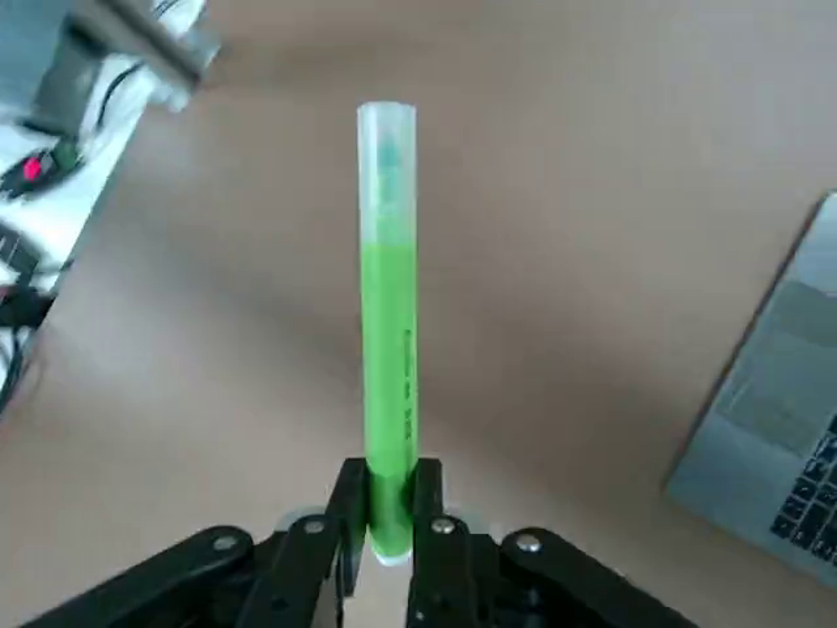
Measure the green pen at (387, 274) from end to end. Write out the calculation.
Actual size ≈ 12.7 cm
Opposite edges: (386, 102), (389, 563)
Size in pixels = √((389 - 386)² + (563 - 102)²) = 461 px
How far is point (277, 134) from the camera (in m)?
0.49
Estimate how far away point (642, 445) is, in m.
0.46
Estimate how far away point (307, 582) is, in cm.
8.7
